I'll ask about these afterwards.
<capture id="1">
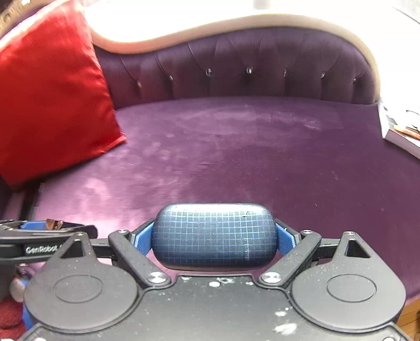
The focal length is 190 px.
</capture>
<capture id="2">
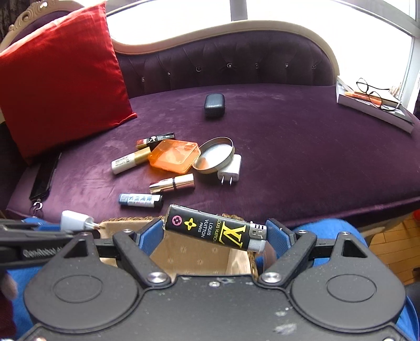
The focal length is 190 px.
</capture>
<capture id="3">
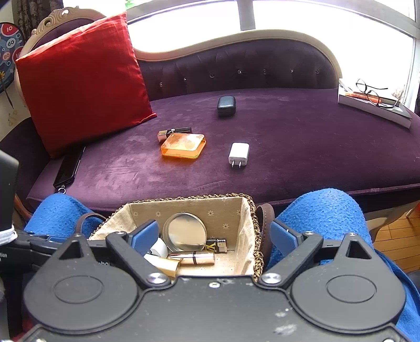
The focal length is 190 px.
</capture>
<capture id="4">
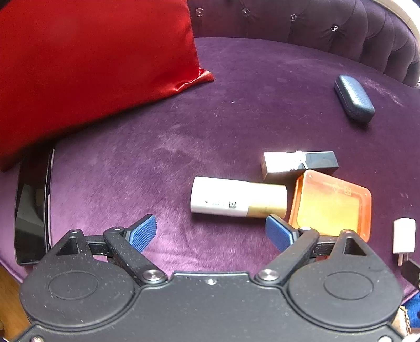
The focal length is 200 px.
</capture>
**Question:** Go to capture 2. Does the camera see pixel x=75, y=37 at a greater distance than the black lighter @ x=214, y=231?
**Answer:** Yep

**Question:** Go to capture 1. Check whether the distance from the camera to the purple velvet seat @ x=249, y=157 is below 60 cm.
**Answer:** Yep

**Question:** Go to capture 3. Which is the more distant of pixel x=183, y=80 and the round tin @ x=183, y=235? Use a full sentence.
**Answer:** Of the two, pixel x=183, y=80 and the round tin @ x=183, y=235, the farther is pixel x=183, y=80.

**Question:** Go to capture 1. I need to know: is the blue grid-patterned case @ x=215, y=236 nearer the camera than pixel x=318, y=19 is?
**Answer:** Yep

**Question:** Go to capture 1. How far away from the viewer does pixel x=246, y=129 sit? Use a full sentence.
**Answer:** As far as I can tell, pixel x=246, y=129 is 35.7 cm from the camera.

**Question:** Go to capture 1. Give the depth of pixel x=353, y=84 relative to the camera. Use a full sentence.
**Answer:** From the lens, pixel x=353, y=84 is about 36.8 cm away.

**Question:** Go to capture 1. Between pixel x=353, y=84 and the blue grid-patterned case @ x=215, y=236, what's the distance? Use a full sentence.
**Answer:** The segment joining pixel x=353, y=84 and the blue grid-patterned case @ x=215, y=236 has a length of 51.1 cm.

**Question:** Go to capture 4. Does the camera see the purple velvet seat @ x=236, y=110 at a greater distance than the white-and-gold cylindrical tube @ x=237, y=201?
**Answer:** Yep

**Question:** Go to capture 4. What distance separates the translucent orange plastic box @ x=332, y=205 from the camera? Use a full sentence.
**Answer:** Relative to the camera, the translucent orange plastic box @ x=332, y=205 sits at a depth of 14.7 cm.

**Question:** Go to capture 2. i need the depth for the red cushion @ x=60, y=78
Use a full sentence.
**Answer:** The red cushion @ x=60, y=78 lies at roughly 32.7 cm from the camera.

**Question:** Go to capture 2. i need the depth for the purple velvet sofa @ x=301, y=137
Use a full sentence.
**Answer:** Seen from the camera, the purple velvet sofa @ x=301, y=137 lies at a depth of 35.3 cm.

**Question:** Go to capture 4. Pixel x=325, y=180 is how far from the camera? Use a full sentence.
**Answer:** From the lens, pixel x=325, y=180 is about 15.5 cm away.

